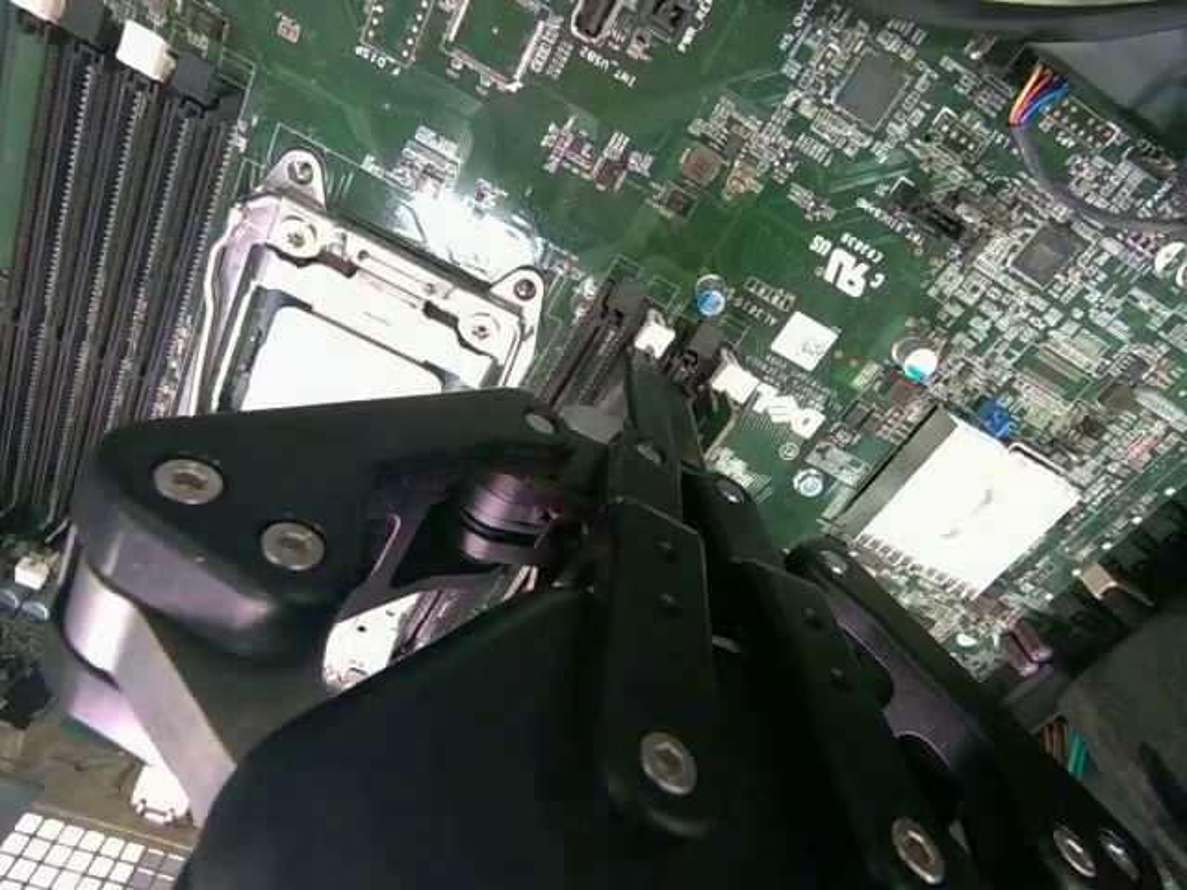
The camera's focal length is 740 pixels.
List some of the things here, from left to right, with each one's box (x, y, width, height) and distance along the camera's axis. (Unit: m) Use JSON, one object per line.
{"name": "cylindrical capacitor", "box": [19, 584, 38, 39], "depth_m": 0.220}
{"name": "green motherboard", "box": [109, 0, 1078, 675], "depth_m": 0.164}
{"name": "black RAM slot", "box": [662, 321, 63, 72], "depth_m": 0.165}
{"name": "cylindrical capacitor", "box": [696, 274, 29, 43], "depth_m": 0.174}
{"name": "silver heatsink", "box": [840, 410, 239, 187], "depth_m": 0.193}
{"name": "cylindrical capacitor", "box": [892, 336, 46, 46], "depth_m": 0.175}
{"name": "cylindrical capacitor", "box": [1000, 634, 39, 43], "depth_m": 0.227}
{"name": "multicolored wire", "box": [1007, 65, 65, 61], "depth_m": 0.137}
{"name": "black cable", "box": [1009, 124, 178, 110], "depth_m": 0.145}
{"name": "cylindrical capacitor", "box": [1013, 617, 40, 47], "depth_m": 0.222}

